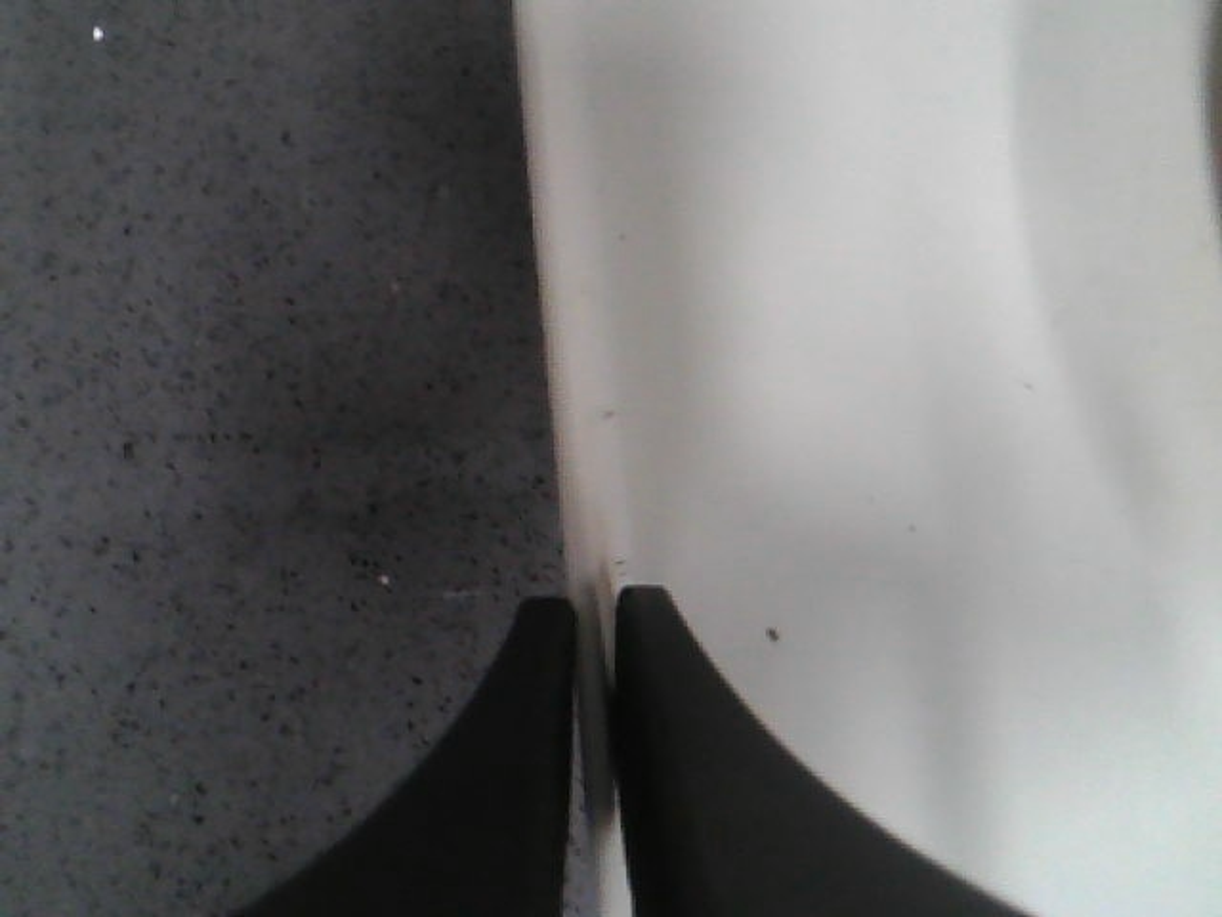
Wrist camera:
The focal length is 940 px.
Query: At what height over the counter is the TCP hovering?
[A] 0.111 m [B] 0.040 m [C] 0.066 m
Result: A
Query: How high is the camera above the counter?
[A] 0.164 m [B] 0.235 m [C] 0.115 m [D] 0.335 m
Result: B
